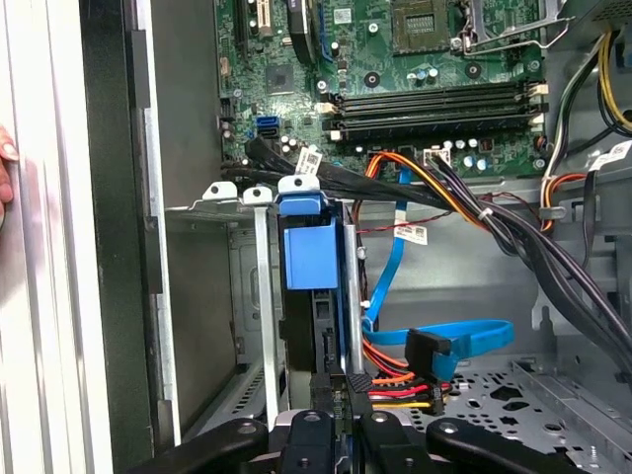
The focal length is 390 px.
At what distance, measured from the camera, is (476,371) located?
1.000 ft

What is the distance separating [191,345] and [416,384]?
0.127 meters

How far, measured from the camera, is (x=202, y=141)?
256 millimetres

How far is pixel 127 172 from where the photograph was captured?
15.5cm

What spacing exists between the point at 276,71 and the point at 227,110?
0.049 m

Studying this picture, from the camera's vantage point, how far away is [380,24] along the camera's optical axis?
0.977ft

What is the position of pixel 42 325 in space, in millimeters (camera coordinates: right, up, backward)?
(-245, -76, -351)

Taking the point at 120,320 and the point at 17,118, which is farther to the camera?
the point at 17,118

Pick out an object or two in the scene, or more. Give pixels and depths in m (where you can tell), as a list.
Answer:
- blue data cable [464,341]
- power wires [395,375]
- disk [314,286]: 0.165 m

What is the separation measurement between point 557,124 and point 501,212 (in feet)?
0.331

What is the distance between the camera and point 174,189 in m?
0.197

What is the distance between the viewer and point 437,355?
0.165 meters

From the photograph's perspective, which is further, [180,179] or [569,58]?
[569,58]

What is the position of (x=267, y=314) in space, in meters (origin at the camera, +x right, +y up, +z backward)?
(-0.020, -0.032, -0.170)

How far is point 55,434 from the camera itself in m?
0.352

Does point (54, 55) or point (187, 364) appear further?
point (54, 55)

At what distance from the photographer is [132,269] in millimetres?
155

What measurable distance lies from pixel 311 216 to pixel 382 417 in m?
0.084
